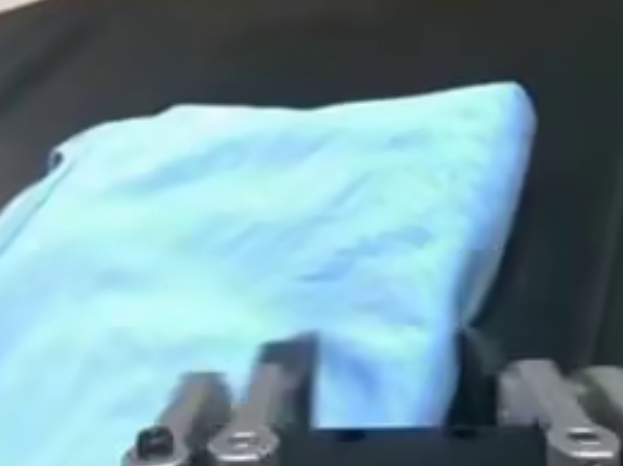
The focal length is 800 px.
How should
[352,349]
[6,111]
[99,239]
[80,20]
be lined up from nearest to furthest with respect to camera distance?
[352,349], [99,239], [6,111], [80,20]

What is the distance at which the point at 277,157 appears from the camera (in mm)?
314

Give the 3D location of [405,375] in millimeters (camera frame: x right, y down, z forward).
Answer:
(29, 43, 242)

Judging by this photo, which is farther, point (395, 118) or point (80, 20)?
point (80, 20)

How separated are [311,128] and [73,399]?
0.133 m

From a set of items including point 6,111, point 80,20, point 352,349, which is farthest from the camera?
point 80,20

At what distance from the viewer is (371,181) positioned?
27.7 centimetres

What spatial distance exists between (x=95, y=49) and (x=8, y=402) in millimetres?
415

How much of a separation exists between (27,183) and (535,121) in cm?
33.2

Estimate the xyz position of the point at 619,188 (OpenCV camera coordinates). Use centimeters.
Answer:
(10.2, -1.5, 25.7)

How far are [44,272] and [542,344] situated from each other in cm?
19.9

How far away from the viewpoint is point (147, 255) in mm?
305

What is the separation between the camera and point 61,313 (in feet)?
0.998

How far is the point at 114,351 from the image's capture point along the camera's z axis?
27.5cm

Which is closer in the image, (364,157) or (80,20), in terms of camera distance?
(364,157)

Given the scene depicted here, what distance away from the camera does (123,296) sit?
293 millimetres

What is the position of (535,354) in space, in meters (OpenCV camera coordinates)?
(0.064, 0.035, 0.228)

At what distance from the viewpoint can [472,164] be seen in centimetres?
26.1

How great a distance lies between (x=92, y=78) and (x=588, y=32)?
0.383 meters

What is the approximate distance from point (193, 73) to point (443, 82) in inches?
8.00

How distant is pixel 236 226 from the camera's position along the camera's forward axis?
0.962ft

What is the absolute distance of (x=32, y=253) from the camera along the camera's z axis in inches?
13.17
